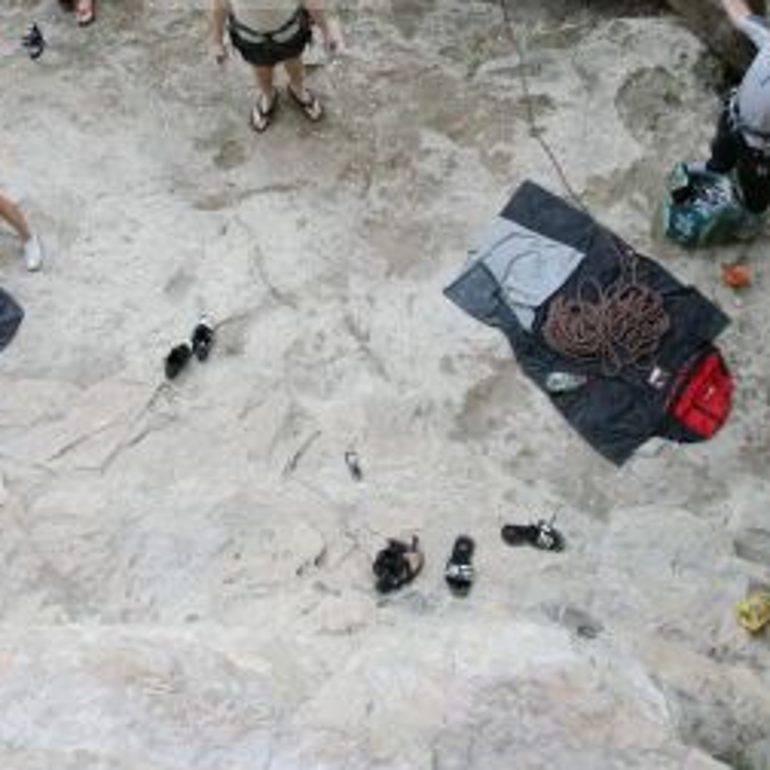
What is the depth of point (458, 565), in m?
4.20
